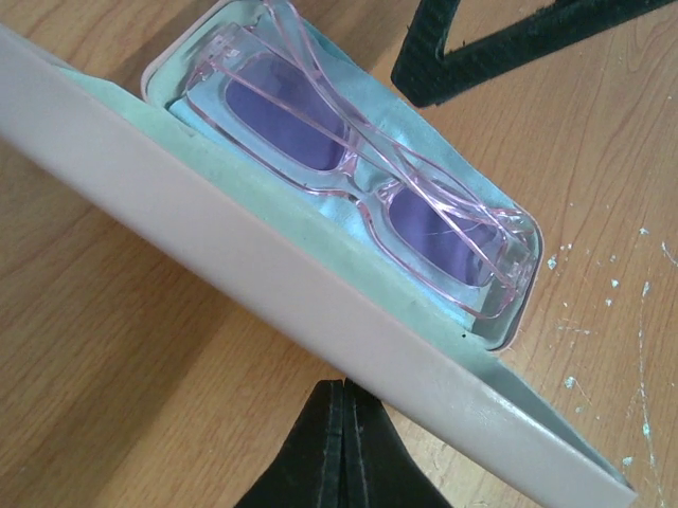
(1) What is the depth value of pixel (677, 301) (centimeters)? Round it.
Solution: ~23 cm
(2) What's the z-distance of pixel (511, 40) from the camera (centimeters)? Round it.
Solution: ~11 cm
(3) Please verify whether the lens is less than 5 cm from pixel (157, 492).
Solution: No
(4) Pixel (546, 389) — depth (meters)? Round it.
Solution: ~0.18 m
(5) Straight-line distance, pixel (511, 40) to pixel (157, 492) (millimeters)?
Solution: ~163 mm
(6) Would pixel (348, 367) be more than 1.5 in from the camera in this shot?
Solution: Yes
